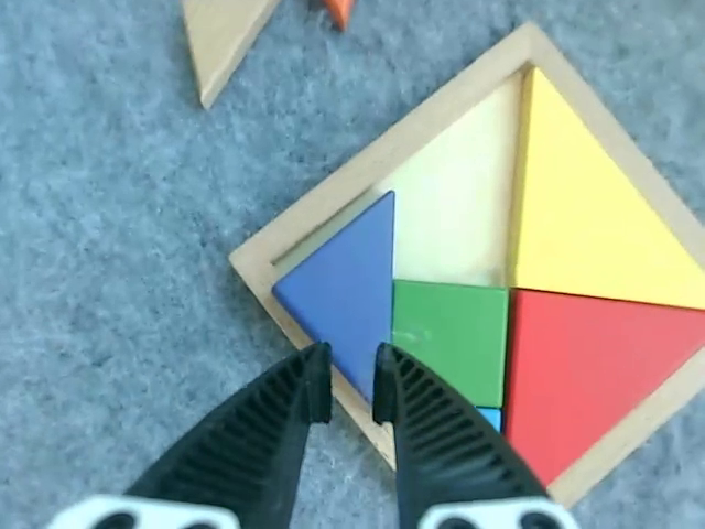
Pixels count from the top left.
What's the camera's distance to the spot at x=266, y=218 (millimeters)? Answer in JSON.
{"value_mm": 161}
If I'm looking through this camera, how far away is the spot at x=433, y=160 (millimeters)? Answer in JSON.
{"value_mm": 165}
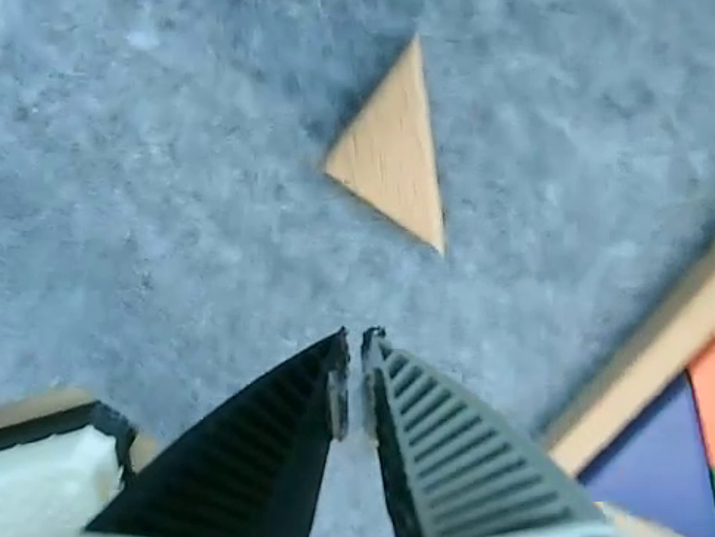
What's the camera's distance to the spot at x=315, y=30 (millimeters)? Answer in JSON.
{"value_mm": 142}
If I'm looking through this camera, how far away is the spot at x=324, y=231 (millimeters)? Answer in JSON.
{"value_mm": 166}
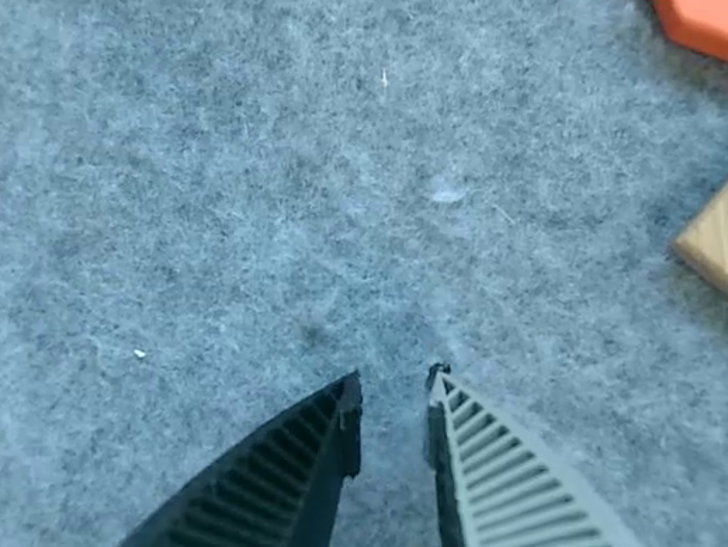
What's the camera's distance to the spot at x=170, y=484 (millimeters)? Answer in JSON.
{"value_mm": 141}
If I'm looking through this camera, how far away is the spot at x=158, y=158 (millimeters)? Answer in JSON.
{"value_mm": 153}
